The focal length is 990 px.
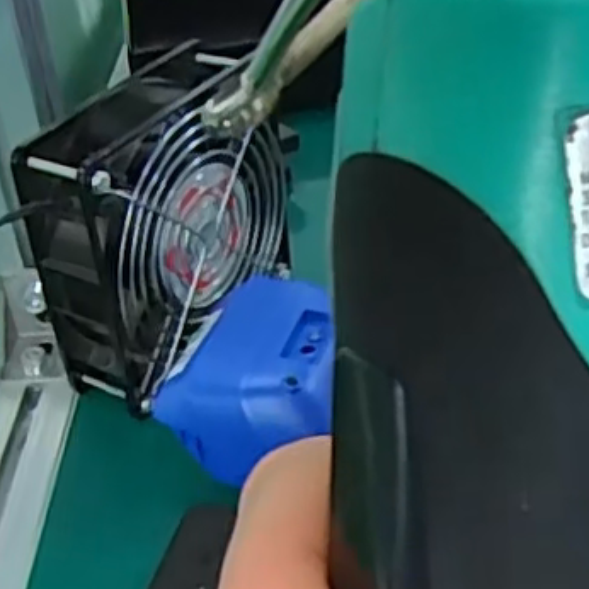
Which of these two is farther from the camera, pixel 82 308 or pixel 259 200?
pixel 259 200

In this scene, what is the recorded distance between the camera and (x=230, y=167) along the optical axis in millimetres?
410

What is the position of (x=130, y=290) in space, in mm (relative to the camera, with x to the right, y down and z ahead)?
(-64, -2, 384)

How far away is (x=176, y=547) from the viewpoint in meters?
0.338

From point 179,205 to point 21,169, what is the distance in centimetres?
6.9

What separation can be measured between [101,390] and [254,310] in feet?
0.272

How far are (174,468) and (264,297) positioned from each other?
0.076m

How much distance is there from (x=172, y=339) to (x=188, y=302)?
17 mm

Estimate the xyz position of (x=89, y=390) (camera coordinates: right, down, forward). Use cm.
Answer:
(-8.9, 4.2, 42.3)

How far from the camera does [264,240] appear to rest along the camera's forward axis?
0.439m

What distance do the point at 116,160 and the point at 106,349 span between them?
0.314 feet

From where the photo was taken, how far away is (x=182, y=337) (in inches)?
16.24

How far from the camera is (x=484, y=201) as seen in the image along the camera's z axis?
0.088 m

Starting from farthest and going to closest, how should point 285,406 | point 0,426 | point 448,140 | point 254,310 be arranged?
1. point 0,426
2. point 254,310
3. point 285,406
4. point 448,140

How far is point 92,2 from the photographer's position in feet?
6.603

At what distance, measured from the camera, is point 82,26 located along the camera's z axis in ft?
6.756

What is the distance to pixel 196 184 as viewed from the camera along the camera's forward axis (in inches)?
16.03

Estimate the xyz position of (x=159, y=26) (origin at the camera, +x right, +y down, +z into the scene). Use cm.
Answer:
(-9.7, -19.2, 71.1)

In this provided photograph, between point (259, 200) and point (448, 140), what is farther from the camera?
point (259, 200)

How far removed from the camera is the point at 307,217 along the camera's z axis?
1.755ft

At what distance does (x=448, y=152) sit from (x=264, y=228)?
0.351 metres

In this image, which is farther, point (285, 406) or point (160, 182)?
point (160, 182)

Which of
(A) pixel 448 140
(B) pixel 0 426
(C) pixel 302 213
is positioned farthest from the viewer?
(C) pixel 302 213
